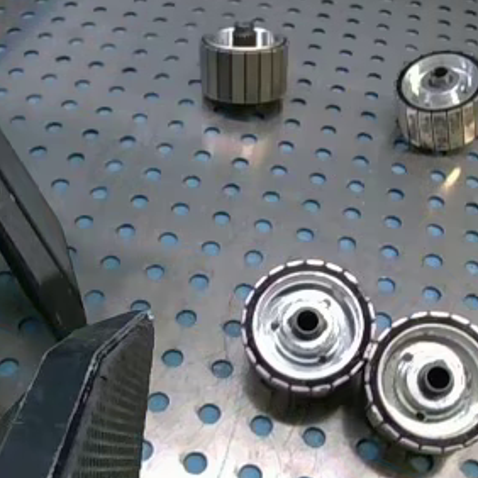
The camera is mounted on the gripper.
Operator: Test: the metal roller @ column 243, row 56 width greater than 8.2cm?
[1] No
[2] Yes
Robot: [1]
